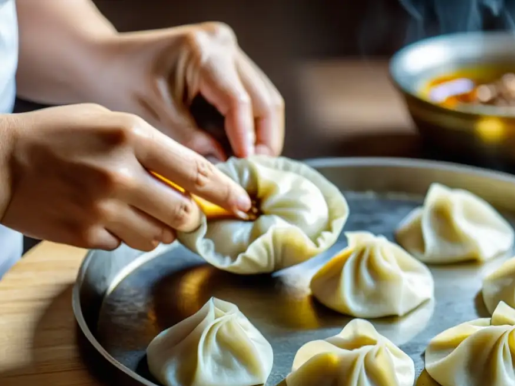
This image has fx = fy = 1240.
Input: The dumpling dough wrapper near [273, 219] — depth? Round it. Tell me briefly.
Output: 28 inches from the camera.
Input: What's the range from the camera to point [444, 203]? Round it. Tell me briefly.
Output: Depth: 30 inches.
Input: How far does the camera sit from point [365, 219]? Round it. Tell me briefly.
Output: 31 inches or so.
